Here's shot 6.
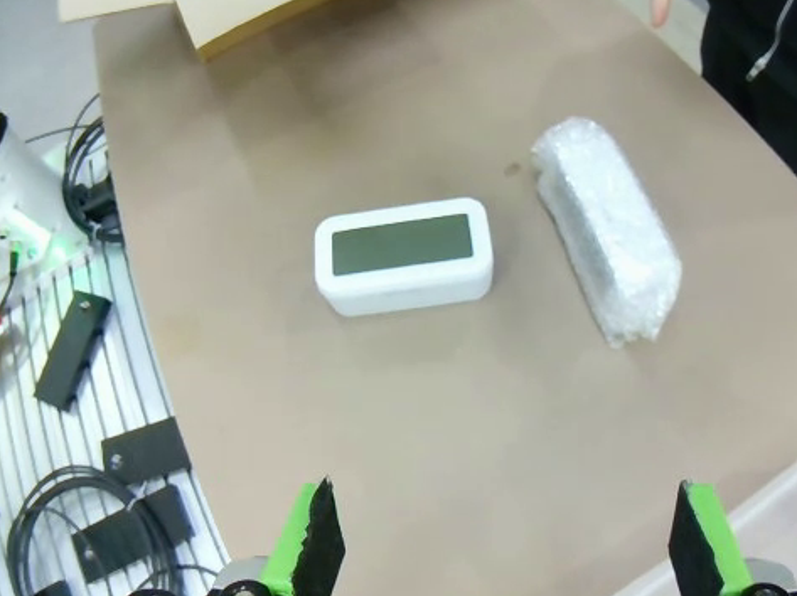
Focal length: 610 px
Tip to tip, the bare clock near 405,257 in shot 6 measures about 124 millimeters.
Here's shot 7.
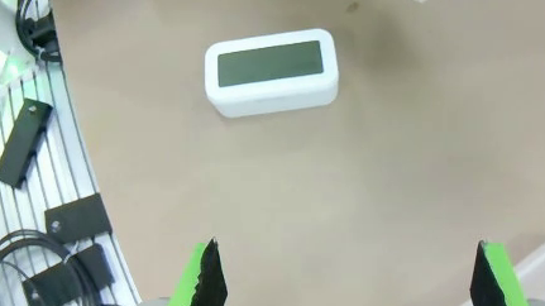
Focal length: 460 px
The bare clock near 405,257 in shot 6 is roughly 71 millimeters across.
